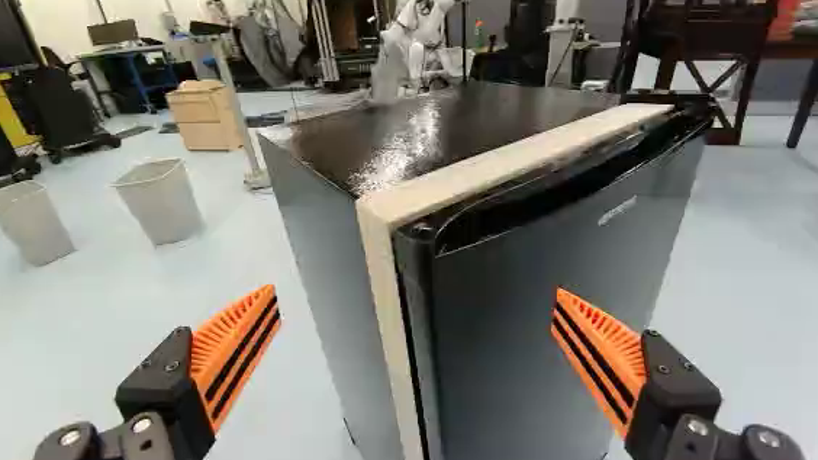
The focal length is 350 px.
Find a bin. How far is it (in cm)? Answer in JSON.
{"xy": [155, 192], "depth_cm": 165.3}
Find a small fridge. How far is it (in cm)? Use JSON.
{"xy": [440, 211], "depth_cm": 24.5}
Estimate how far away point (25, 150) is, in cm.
356.8
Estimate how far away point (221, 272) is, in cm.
155.0
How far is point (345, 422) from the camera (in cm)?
84.8
